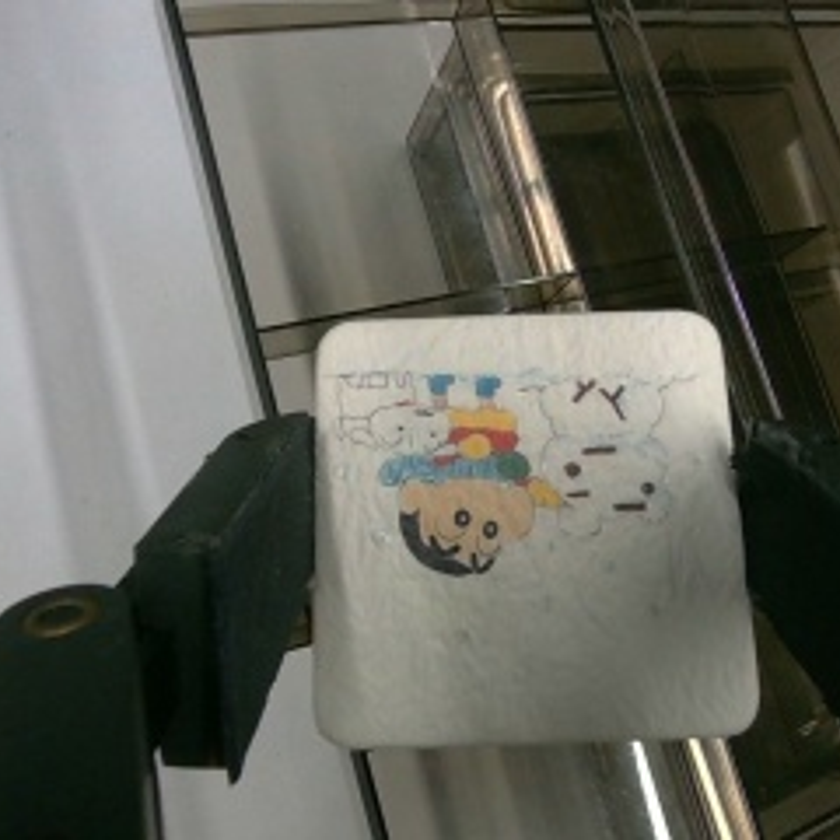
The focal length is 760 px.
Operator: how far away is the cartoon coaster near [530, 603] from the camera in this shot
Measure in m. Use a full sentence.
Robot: The depth of the cartoon coaster near [530, 603] is 0.09 m.
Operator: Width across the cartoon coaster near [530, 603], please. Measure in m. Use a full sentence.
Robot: For the cartoon coaster near [530, 603], the width is 0.05 m.
